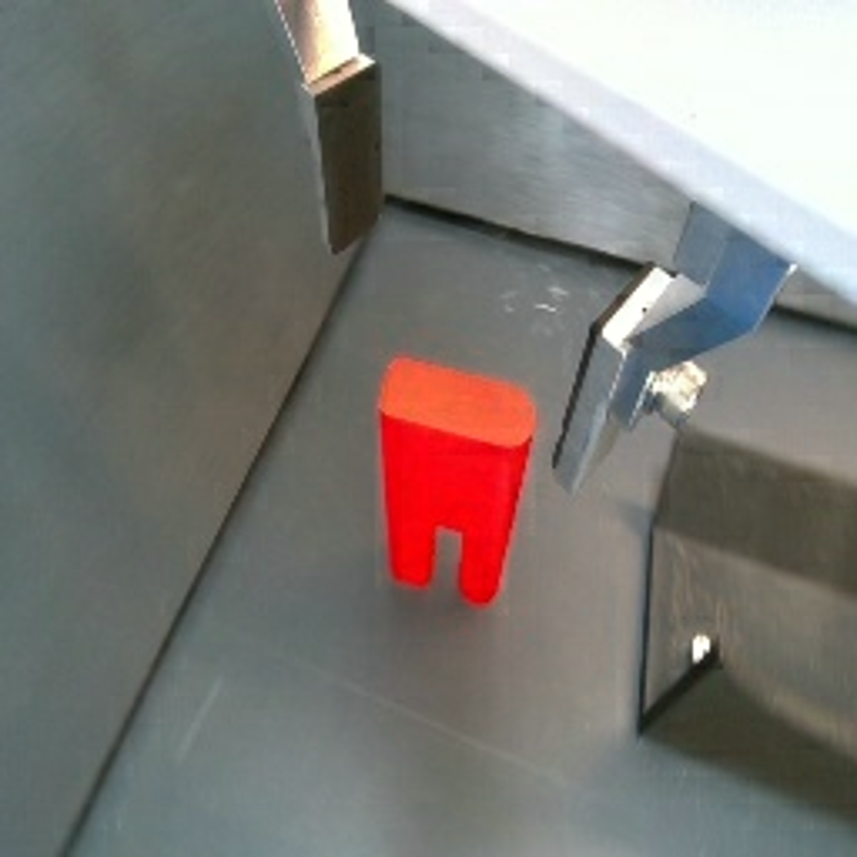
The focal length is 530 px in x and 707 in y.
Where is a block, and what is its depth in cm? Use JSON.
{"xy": [446, 480], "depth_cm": 19.3}
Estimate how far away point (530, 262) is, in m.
0.363
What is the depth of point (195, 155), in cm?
27.8
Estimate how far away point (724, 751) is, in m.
0.205
